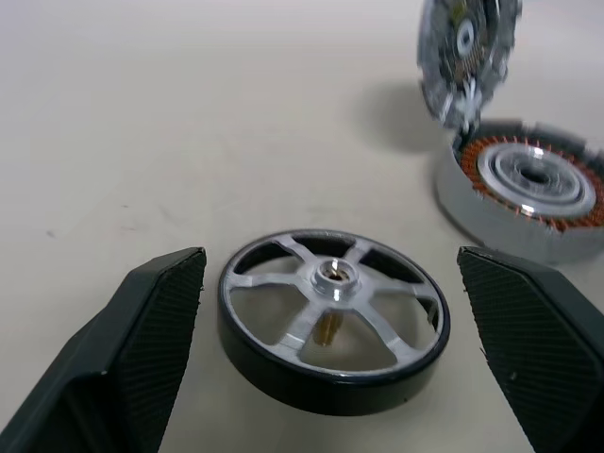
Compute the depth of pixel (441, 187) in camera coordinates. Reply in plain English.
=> The depth is 20.2cm.
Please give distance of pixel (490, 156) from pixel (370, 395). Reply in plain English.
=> Just about 15.6cm.
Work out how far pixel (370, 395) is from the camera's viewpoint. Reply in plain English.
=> About 10.4cm from the camera.
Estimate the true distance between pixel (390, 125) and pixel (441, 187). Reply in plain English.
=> 7.1cm
